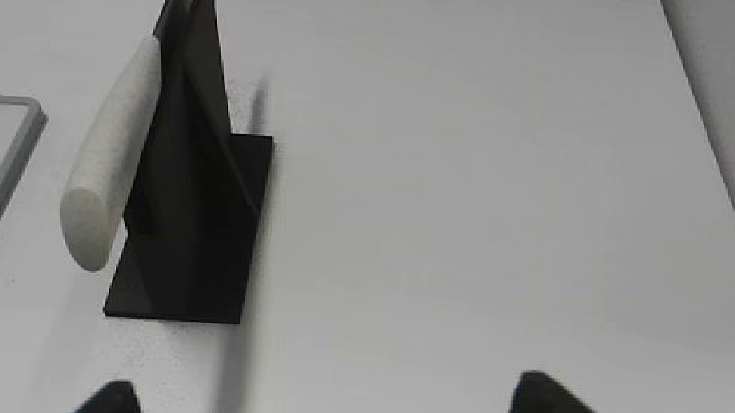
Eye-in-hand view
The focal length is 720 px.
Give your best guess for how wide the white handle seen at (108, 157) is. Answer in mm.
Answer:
23 mm
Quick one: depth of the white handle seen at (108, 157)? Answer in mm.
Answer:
282 mm
